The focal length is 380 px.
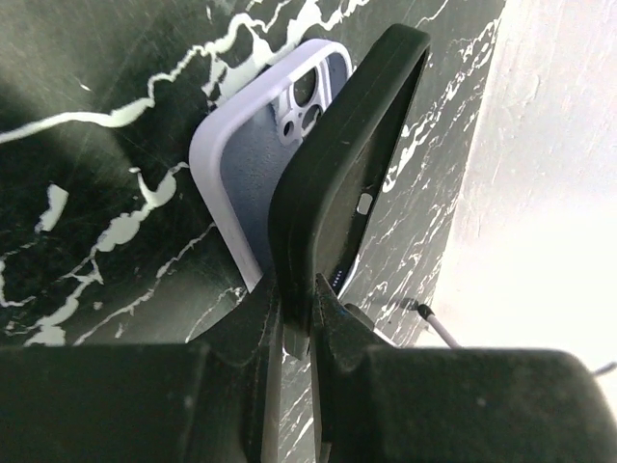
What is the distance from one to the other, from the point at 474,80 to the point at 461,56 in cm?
7.0

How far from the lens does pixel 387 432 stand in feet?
0.13

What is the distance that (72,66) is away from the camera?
0.08 metres

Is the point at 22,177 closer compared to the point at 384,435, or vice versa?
the point at 384,435

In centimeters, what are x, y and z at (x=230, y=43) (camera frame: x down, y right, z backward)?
(-5.5, -2.0, -10.8)

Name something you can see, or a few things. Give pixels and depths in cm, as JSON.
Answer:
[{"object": "table", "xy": [95, 116], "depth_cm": 8.6}, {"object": "phone case", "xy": [245, 165], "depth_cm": 12.2}]

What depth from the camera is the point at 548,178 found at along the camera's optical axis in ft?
1.38

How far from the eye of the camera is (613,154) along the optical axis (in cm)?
36.6

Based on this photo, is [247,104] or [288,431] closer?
[247,104]

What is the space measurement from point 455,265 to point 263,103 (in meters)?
0.57

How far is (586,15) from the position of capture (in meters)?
0.31

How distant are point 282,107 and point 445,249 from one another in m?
0.53

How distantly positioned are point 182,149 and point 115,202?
0.079 feet

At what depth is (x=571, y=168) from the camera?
15.70 inches

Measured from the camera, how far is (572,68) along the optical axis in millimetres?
336

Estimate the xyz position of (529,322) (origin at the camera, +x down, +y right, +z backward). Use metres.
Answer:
(0.143, 0.370, -0.606)

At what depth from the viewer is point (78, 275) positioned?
0.10 metres

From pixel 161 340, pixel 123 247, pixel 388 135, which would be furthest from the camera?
pixel 388 135
